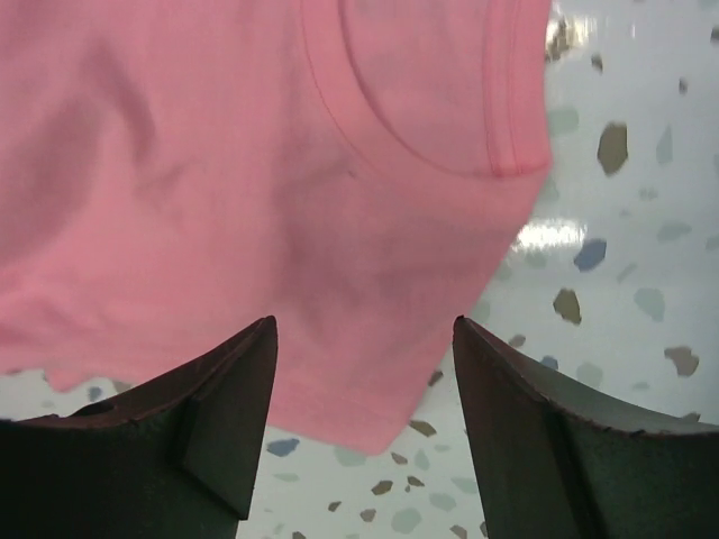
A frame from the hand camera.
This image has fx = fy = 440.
[request] Which direction, left or right, aligns the end effector with the pink t-shirt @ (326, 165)?
[reply] left
[request] What's the approach-axis offset to the pink t-shirt from the fingertips? Use mm.
[reply] 78
